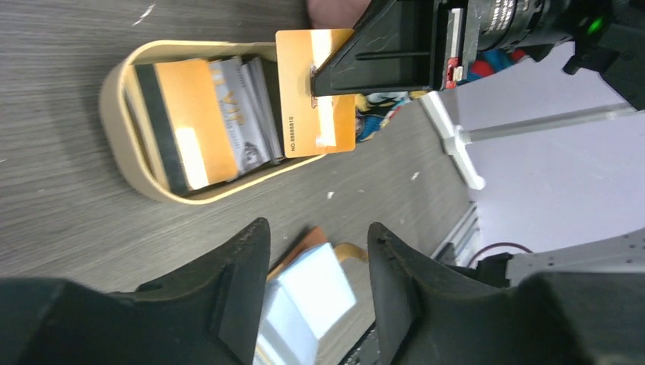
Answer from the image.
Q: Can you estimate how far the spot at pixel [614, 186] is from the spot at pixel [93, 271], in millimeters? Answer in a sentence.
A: The vector from the spot at pixel [93, 271] to the spot at pixel [614, 186] has a length of 846 millimeters.
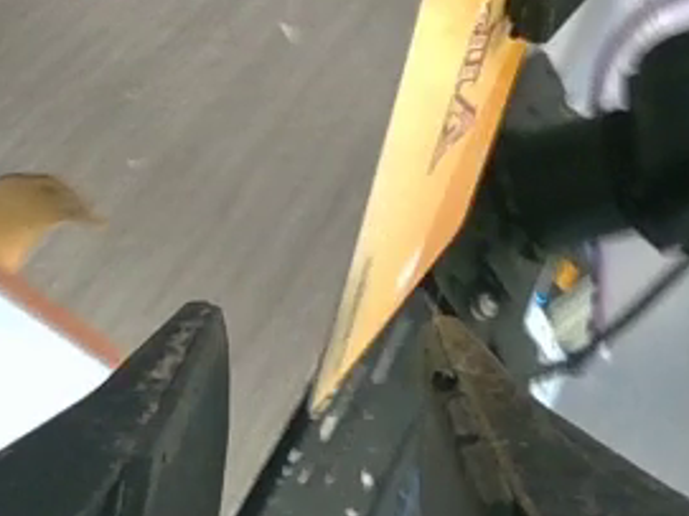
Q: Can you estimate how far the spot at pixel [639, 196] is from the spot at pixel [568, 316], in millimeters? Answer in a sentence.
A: The vector from the spot at pixel [568, 316] to the spot at pixel [639, 196] has a length of 92 millimeters.
